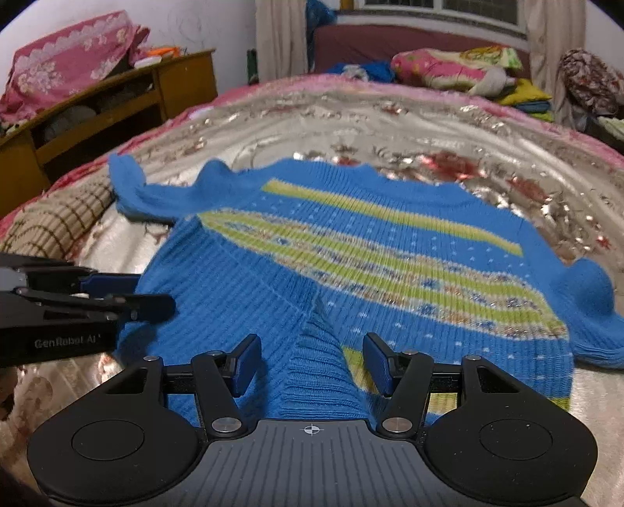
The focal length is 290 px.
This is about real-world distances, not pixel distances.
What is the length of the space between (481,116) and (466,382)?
747 mm

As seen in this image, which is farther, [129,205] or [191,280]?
[129,205]

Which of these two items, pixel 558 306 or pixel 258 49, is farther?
pixel 258 49

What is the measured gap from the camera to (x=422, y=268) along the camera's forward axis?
8.36 inches

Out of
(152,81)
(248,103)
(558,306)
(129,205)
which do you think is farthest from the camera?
(152,81)

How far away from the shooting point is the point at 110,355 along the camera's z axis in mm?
179

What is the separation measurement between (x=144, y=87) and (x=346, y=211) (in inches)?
49.98

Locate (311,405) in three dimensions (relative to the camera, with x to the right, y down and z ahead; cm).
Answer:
(-0.1, 6.4, 12.6)

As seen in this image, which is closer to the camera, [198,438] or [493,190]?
[198,438]

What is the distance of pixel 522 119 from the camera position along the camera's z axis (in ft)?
2.157

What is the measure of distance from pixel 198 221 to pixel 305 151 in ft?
0.800

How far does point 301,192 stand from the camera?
0.987 ft

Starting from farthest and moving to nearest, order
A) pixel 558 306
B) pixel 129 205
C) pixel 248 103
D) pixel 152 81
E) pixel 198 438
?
pixel 152 81
pixel 248 103
pixel 129 205
pixel 558 306
pixel 198 438

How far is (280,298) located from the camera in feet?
0.630

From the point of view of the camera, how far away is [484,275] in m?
0.202

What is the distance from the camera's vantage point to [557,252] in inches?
9.35

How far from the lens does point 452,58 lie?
1.237m

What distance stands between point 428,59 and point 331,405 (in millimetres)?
1812

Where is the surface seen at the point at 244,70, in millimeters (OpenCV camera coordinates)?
(-573, -1659, 1971)

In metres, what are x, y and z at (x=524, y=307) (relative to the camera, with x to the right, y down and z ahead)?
(0.151, 0.027, 0.166)

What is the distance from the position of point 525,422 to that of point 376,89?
1023 mm

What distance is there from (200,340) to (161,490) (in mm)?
149

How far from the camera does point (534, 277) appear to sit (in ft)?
0.623
